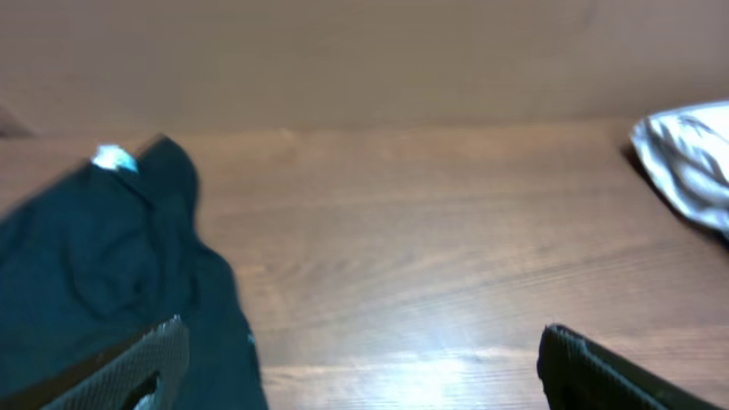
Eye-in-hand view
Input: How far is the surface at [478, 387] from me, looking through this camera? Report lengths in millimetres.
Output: I'd say 383 mm.
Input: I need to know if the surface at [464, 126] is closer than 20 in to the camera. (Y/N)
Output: N
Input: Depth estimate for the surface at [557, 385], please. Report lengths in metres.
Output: Around 0.086 m.
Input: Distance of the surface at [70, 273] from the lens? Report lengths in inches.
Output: It's 15.8 in away.
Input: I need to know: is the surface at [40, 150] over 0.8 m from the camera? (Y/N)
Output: N
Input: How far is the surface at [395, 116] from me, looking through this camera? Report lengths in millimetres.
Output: 611 mm or so.
